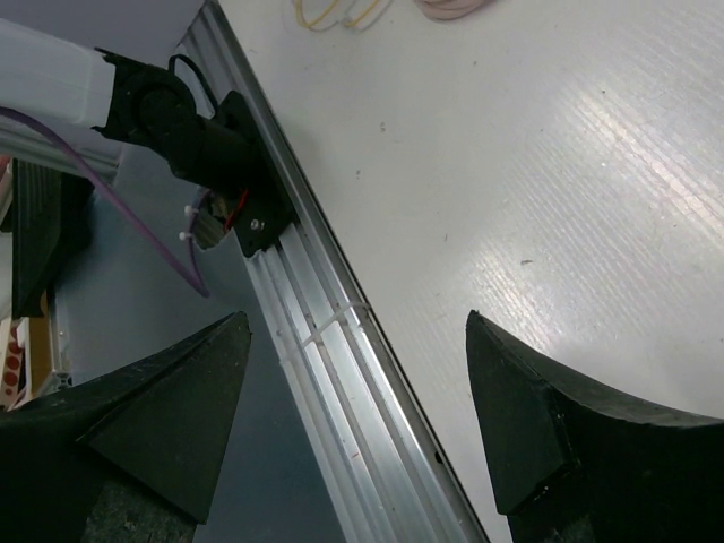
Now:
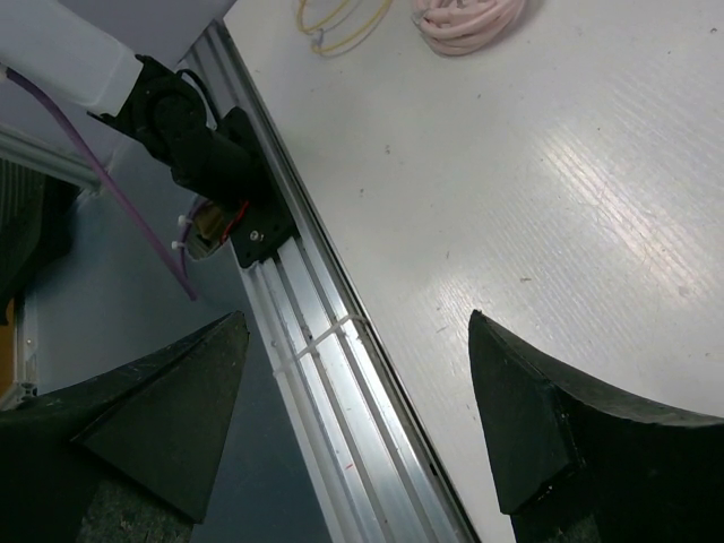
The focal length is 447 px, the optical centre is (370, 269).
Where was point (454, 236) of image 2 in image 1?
[452, 218]
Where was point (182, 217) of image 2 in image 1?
[188, 207]
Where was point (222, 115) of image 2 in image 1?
[219, 101]
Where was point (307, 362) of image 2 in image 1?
[311, 351]
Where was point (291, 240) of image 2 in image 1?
[291, 227]
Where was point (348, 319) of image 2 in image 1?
[350, 306]
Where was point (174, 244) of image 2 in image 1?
[182, 235]
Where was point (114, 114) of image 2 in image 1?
moved
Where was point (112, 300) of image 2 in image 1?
[131, 292]
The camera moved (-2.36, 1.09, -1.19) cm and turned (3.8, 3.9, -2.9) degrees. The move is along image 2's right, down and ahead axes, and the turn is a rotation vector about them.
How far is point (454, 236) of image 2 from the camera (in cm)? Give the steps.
Match in image 1: (452, 218)
Lens distortion: small
Corrected for the turn = (452, 218) rotated by (-3.8, -3.9, 2.9) degrees = (422, 252)
Parallax in x = 422 − 454 = -32 px
Pixels from centre = 422 − 370 = 52 px
Depth = (focal length × move right − pixels from centre × move ahead) ÷ parallax = (447 × (-2.36) − 52 × (-1.19)) ÷ (-32) = (-1054.92 − (-61.88)) ÷ (-32) = -993.04 ÷ (-32) = 31.0 cm
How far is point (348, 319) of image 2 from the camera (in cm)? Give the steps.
Match in image 1: (350, 306)
Lens distortion: small
Corrected for the turn = (350, 306) rotated by (-3.8, -3.9, 2.9) degrees = (316, 334)
Parallax in x = 316 − 348 = -32 px
Pixels from centre = 316 − 370 = -54 px
Depth = (focal length × move right − pixels from centre × move ahead) ÷ parallax = (447 × (-2.36) − (-54) × (-1.19)) ÷ (-32) = (-1054.92 − 64.26) ÷ (-32) = -1119.18 ÷ (-32) = 35.0 cm
